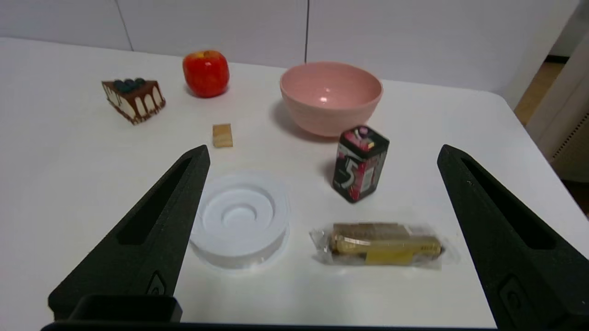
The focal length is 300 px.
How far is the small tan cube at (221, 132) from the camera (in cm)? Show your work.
Real size: about 3.3 cm
Edges: (221, 124), (222, 147)
Apparent size = sqrt((222 - 221)^2 + (147 - 124)^2) = 23 px
Depth = focal length * real size / apparent size = 300 * 3.3 / 23 = 43.0 cm
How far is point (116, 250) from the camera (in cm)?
7.0
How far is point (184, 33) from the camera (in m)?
0.635
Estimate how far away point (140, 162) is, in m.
0.400
